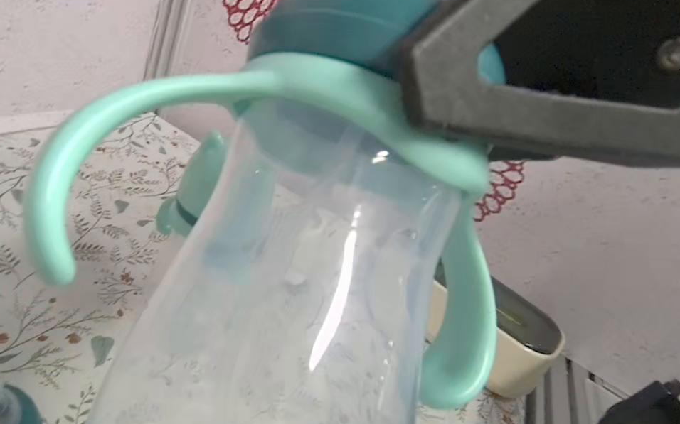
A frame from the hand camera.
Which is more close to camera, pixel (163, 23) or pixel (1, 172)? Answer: Pixel (1, 172)
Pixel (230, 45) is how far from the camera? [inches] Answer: About 31 in
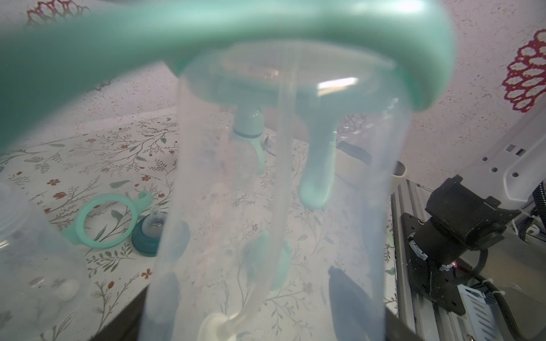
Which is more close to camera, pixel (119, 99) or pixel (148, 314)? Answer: Pixel (148, 314)
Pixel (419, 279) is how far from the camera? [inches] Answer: About 12 in
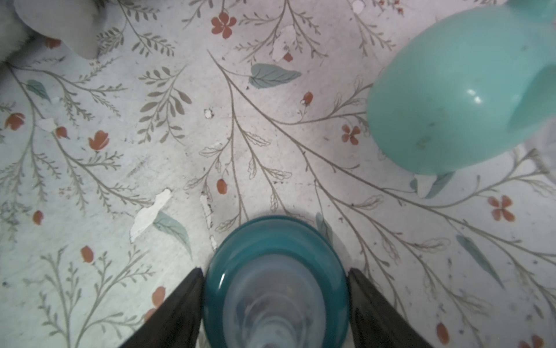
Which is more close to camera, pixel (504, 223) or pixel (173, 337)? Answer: Pixel (173, 337)
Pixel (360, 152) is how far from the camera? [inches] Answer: About 4 in
